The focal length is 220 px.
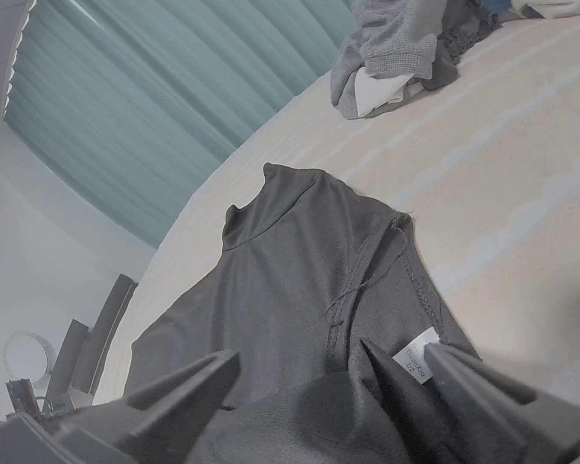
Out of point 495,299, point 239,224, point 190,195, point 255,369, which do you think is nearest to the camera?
point 495,299

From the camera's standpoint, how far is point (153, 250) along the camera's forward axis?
242.0cm

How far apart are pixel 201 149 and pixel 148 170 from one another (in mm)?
551

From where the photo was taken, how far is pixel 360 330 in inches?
4.49

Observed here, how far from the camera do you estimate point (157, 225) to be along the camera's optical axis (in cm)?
216.7

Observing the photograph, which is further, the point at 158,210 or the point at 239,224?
the point at 158,210

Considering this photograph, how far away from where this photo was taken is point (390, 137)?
0.695ft

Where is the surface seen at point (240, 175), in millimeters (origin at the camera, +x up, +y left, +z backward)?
(164, 147, -652)

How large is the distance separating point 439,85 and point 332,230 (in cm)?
22.4

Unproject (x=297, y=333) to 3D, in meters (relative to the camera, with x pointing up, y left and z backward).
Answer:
(-0.069, -0.004, -0.145)

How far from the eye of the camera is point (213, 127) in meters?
1.455

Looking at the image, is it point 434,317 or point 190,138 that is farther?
point 190,138

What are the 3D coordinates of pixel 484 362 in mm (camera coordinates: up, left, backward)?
(-55, -80, -64)

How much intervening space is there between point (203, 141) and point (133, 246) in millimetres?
1537

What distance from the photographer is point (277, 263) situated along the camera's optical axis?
0.212m

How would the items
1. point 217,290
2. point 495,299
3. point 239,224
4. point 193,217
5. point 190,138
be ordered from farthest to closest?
point 190,138
point 193,217
point 239,224
point 217,290
point 495,299

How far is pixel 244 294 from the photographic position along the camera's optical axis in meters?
0.224

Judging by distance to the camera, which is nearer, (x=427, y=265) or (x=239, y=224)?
(x=427, y=265)

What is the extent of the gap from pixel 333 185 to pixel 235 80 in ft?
4.591

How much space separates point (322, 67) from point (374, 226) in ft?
4.615

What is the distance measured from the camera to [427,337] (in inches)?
3.41

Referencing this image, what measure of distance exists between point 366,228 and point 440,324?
0.265ft

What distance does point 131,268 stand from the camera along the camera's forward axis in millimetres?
2171
